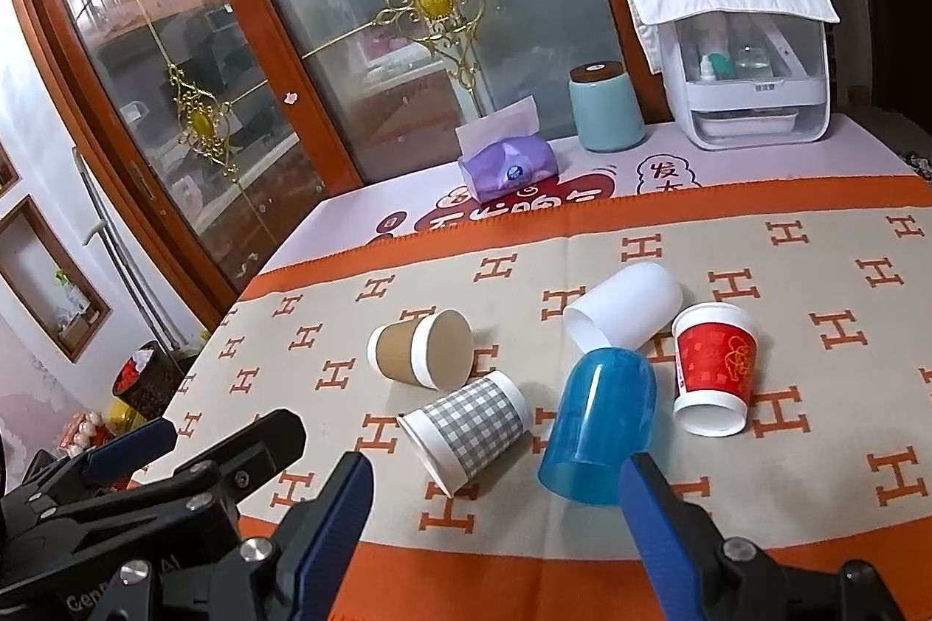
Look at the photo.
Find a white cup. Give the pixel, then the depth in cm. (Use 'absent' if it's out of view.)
(623, 306), 35.4 centimetres
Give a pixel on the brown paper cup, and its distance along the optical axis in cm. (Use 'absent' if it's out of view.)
(420, 347), 38.2 centimetres
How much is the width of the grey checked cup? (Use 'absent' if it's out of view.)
The grey checked cup is approximately 6.0 centimetres in width.
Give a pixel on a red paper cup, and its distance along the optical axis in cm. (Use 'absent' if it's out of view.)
(713, 367), 27.9 centimetres
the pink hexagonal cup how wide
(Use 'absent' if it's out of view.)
absent
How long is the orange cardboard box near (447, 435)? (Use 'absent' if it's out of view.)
absent
